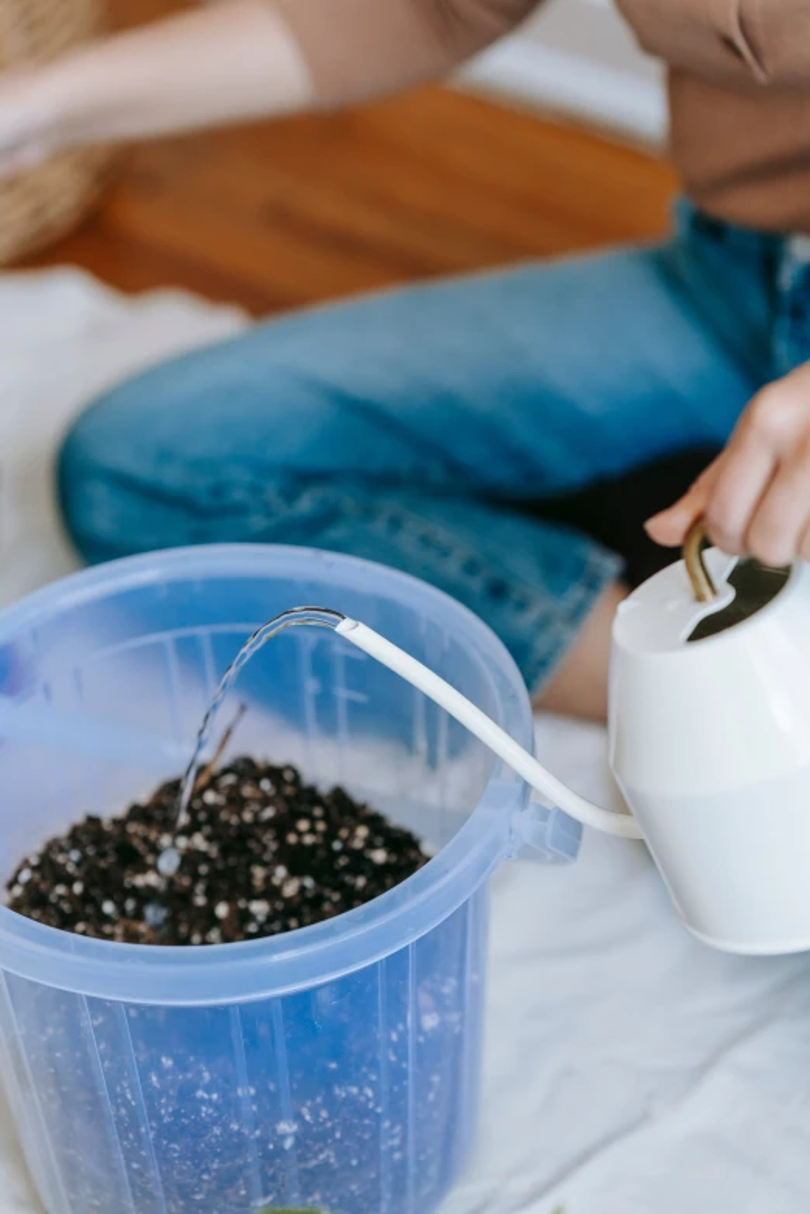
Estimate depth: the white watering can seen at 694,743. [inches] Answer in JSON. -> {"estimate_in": 39.5}
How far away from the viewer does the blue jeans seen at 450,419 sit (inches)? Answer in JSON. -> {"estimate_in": 59.4}
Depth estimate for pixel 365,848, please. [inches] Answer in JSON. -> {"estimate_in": 49.3}
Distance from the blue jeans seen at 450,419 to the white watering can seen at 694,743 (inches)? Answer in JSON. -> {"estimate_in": 21.4}
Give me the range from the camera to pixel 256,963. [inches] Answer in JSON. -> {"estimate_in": 39.9}
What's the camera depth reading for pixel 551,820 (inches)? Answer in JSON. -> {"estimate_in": 42.9}
